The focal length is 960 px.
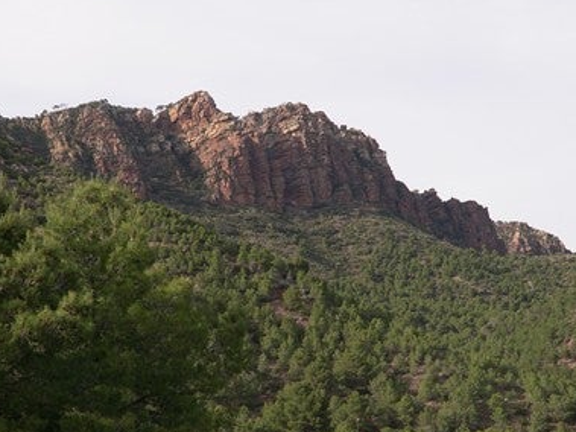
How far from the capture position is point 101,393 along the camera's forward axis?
19567 mm

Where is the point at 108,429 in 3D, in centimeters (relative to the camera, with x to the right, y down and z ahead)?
(-360, 427, 1874)

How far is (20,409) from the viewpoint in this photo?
1869 centimetres

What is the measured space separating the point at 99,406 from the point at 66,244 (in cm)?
412

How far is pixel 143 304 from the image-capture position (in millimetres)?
21665

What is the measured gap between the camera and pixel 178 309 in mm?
22379

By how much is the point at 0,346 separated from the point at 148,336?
447cm

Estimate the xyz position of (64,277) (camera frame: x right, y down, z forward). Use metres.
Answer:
(-4.81, 1.32, 20.26)

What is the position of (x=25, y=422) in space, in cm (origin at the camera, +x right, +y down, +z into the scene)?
(-520, 406, 1839)

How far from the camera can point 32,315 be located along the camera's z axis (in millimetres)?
18148

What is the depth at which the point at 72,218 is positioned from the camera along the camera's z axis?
22.3 m

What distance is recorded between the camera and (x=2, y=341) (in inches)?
706

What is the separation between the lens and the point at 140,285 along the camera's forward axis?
72.0 ft

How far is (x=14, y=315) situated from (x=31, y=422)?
2.16 m

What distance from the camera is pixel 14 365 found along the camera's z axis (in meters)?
18.6

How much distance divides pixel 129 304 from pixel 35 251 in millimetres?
2949
